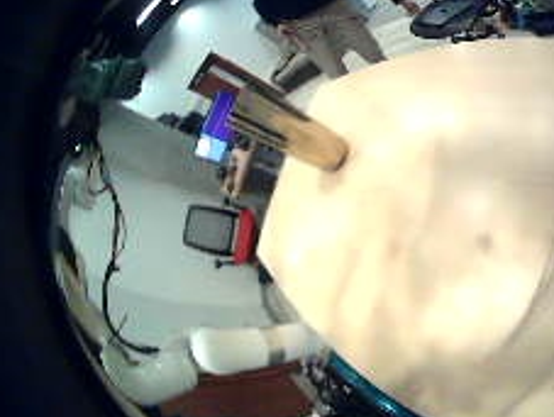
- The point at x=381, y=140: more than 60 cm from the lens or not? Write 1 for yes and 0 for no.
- 0
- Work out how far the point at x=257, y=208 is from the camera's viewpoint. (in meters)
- I'd estimate 2.671 m.
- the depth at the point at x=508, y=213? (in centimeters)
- About 9.8 cm from the camera.
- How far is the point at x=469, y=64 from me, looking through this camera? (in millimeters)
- About 149 mm.
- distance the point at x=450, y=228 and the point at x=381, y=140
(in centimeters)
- 24.3 cm
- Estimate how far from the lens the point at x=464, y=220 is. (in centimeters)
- About 15.6 cm from the camera.
